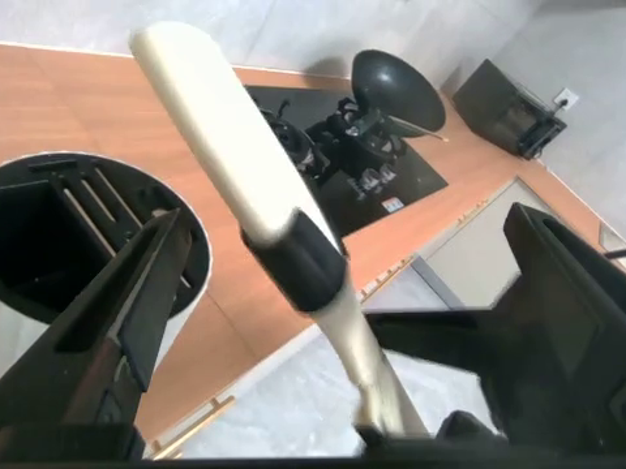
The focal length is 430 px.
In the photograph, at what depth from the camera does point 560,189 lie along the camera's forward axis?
1675 mm

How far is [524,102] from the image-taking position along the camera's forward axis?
1535mm

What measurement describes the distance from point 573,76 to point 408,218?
1211 millimetres

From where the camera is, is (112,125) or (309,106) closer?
(112,125)

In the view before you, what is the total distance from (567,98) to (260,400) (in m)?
1.621

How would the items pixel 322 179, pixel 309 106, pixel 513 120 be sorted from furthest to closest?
pixel 513 120
pixel 309 106
pixel 322 179

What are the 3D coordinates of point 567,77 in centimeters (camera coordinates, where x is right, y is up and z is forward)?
(100.2, 61.7, 162.7)

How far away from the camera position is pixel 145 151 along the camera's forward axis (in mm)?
613

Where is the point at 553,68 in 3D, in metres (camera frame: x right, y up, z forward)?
(0.960, 0.663, 1.653)

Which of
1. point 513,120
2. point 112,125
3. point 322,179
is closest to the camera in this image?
point 112,125

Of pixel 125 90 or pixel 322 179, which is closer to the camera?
pixel 125 90

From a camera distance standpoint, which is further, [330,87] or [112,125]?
[330,87]

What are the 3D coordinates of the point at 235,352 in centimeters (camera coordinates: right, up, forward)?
(-8.9, -13.7, 48.5)

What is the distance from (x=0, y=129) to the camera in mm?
493

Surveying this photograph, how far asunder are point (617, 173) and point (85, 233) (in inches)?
73.85

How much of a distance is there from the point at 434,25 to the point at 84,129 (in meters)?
1.270

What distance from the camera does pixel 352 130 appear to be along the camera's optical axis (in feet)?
2.875

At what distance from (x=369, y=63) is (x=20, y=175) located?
1.030 m

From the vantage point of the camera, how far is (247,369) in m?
0.478

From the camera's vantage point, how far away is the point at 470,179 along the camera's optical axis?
129.0 cm

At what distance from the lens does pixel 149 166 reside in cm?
59.5

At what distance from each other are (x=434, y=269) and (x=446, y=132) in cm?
70.5

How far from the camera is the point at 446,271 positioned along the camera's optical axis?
189.8 cm
